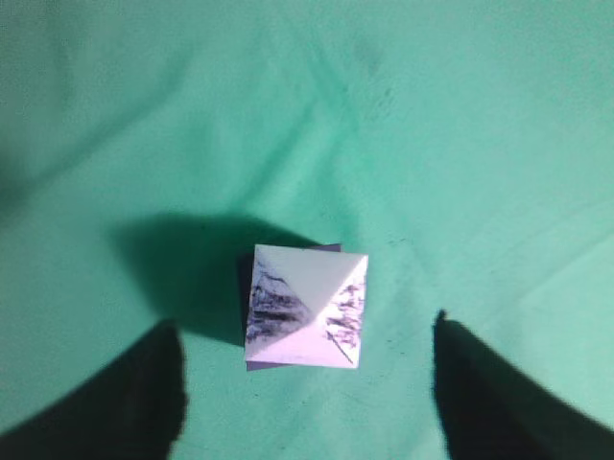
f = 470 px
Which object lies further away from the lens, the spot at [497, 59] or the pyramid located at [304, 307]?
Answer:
The spot at [497, 59].
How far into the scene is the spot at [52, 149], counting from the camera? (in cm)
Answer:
Approximately 33.8 cm.
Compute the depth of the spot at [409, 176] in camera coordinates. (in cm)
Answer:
Approximately 36.0 cm.
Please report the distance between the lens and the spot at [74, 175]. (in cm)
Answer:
Approximately 33.7 cm.
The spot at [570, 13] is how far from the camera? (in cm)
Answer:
Approximately 39.2 cm.
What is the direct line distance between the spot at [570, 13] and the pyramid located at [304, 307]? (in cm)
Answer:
Approximately 34.2 cm.
